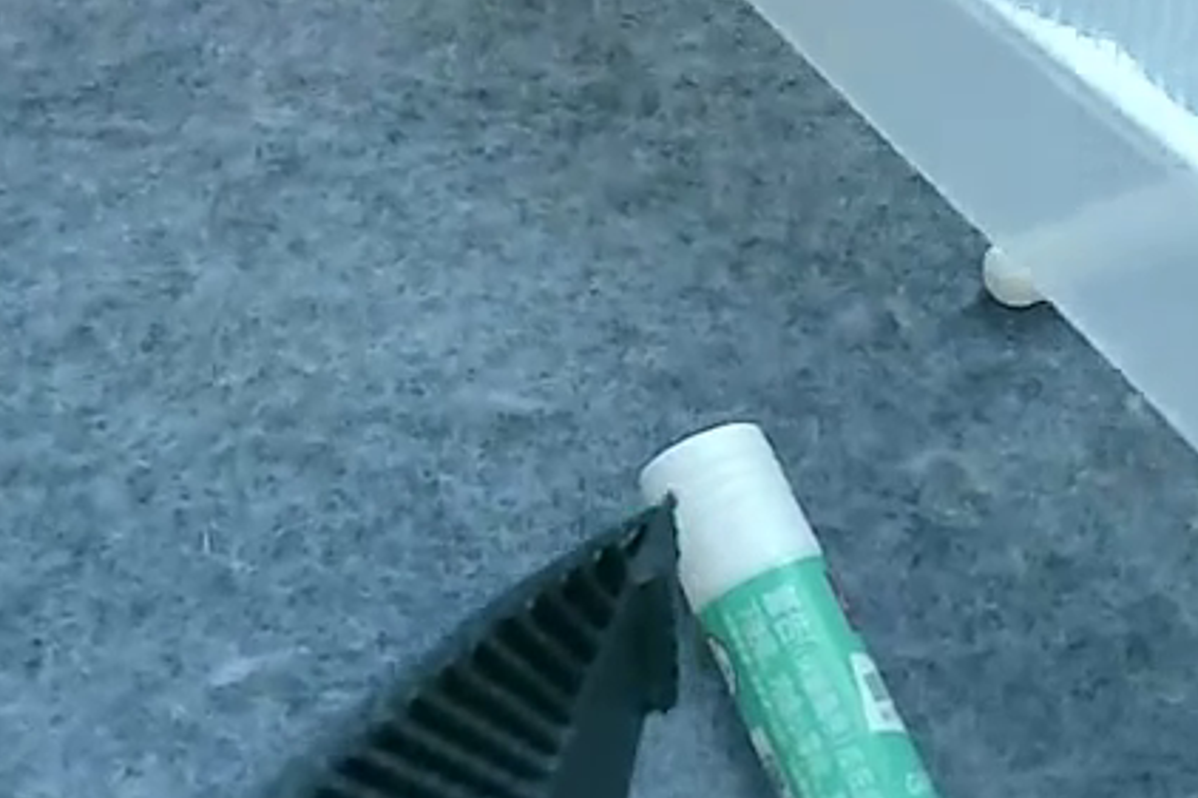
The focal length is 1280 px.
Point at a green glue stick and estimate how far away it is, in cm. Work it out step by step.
Position in the image: (813, 731)
Opposite edges: (764, 766), (892, 704)
Size in pixels = sqrt((892 - 764)^2 + (766 - 704)^2) = 142 px
Physical size: about 1.9 cm
Distance = focal length * physical size / size in pixels = 1280 * 1.9 / 142 = 17.1 cm
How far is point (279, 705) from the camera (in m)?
0.186
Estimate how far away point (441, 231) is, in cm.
21.6
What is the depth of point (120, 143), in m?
0.226
